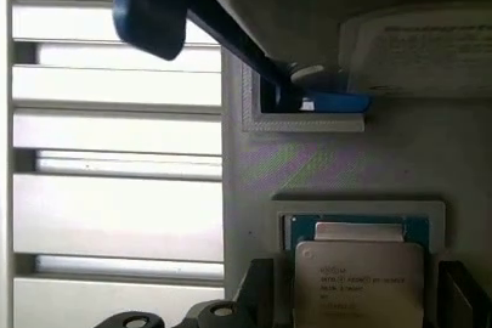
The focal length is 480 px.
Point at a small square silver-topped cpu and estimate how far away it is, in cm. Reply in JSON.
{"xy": [358, 289], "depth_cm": 15.2}
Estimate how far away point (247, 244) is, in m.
0.17
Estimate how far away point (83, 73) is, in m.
0.17
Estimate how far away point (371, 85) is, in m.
0.12
